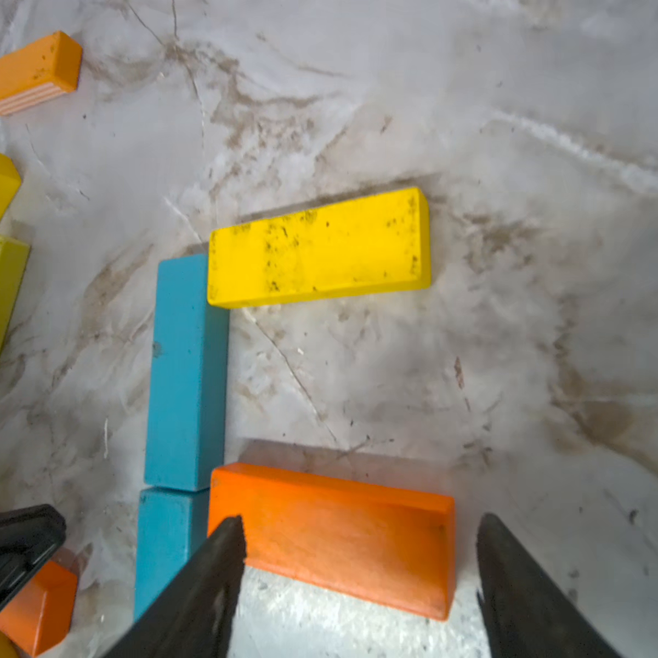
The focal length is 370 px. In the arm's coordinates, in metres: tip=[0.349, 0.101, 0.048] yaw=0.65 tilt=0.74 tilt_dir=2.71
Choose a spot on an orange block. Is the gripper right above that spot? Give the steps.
Orange block: at (332, 530)
Going straight down, the gripper lands at: (386, 517)
Gap right in the picture ≈ -0.018 m
Gap up in the picture ≈ -0.006 m
Picture right, in the arm's axes = (cos(yaw), sin(yaw)) = (cos(0.65), sin(0.65)) = (0.796, 0.605)
Picture up, in the arm's axes = (-sin(yaw), cos(yaw)) = (-0.605, 0.796)
Move = gap right × picture right + gap up × picture up = -0.018 × (0.796, 0.605) + (-0.006) × (-0.605, 0.796) = (-0.011, -0.016) m
Target = tip + move = (0.349, 0.101) + (-0.011, -0.016) = (0.338, 0.085) m
Length of the move = √((-0.011)² + (-0.016)²) = 0.019 m
Lined up (within 0.02 m)? 0.019 < 0.02, so yes
